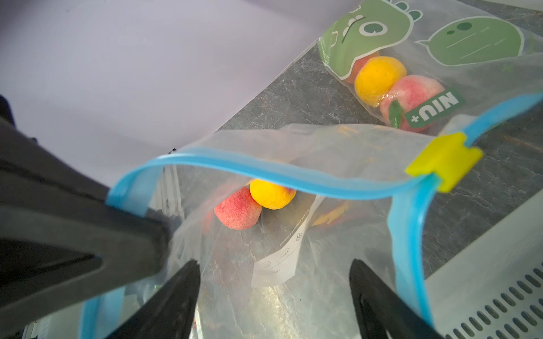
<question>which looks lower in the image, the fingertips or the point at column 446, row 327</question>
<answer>the point at column 446, row 327</answer>
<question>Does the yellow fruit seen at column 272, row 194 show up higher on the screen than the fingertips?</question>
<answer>yes</answer>
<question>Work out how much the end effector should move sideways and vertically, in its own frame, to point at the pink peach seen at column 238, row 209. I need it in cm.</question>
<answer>left: 5.6 cm; down: 10.4 cm</answer>
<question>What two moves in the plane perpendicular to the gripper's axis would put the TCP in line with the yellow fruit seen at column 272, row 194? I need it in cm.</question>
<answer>left: 0.3 cm; down: 7.0 cm</answer>
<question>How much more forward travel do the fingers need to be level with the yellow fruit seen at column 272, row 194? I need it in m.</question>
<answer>approx. 0.165 m</answer>
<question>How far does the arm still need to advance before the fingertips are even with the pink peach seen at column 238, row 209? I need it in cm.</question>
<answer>approx. 17.4 cm</answer>
